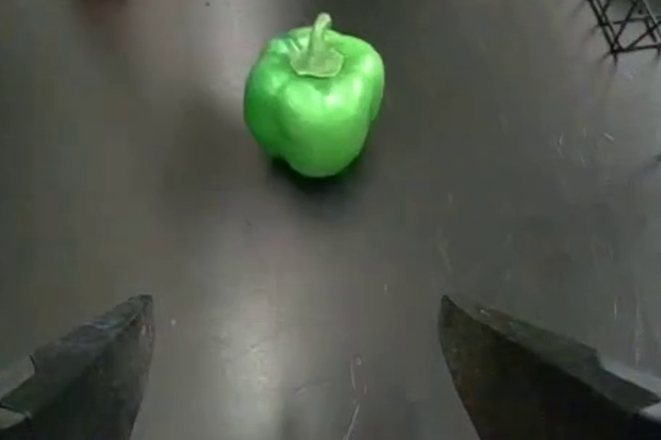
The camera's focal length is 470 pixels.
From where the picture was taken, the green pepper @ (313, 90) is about 0.237 m away.
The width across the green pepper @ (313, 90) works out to 0.070 m.
